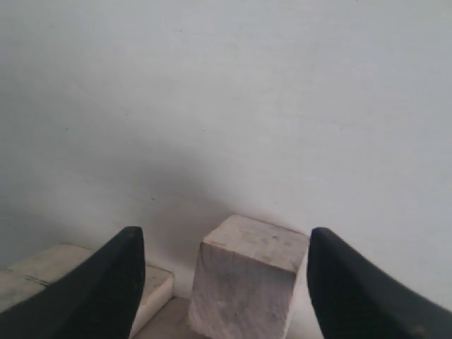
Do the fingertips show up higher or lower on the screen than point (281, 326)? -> higher
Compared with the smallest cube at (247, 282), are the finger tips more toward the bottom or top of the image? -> top
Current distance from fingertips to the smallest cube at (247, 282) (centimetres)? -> 1.9 cm
